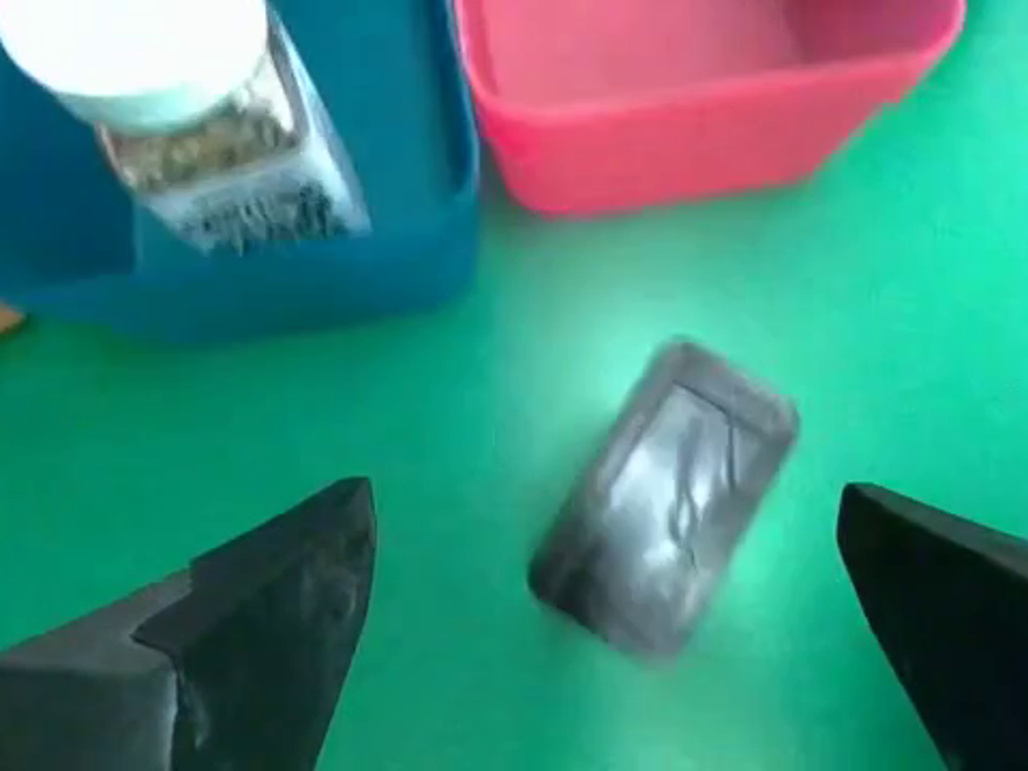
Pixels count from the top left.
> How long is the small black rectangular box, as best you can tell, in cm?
5.6
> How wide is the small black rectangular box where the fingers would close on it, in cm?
3.1
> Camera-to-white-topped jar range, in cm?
12.7
